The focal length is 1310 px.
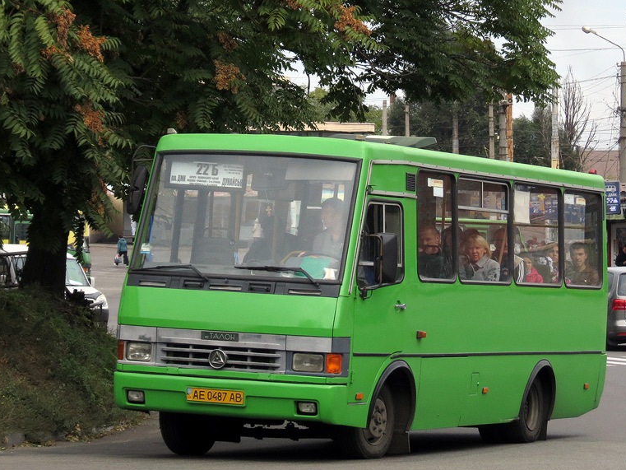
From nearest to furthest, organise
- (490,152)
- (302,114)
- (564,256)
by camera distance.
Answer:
1. (564,256)
2. (302,114)
3. (490,152)

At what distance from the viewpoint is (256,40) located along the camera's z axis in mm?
15398

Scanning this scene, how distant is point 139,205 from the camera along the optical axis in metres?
11.4

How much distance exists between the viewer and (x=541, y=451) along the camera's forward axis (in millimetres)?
12905

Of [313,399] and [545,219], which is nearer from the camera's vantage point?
[313,399]

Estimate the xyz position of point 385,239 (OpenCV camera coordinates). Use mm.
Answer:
(590, 34, 10638)

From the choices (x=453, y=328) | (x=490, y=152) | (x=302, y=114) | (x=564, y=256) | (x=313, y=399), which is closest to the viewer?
(x=313, y=399)

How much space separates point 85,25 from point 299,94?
223 inches

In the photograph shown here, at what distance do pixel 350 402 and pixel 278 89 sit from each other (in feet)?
25.0

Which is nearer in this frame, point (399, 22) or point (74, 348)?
point (74, 348)

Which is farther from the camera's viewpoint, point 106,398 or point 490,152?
point 490,152

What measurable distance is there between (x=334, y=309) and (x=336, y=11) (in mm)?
5657

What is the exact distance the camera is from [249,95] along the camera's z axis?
15.3 m

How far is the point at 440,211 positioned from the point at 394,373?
166 centimetres

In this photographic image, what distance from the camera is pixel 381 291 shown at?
11.0 metres

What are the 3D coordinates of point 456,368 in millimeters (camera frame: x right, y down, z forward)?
(1368, 1266, 12403)

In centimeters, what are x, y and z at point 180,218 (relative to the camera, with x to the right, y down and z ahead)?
(-111, -14, 1098)

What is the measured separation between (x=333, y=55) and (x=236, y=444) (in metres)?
4.92

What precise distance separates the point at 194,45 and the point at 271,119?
53.8 inches

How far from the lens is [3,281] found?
22650 mm

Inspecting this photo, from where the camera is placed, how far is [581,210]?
15073mm

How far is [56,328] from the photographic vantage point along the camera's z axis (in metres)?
17.2

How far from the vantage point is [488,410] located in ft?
43.2
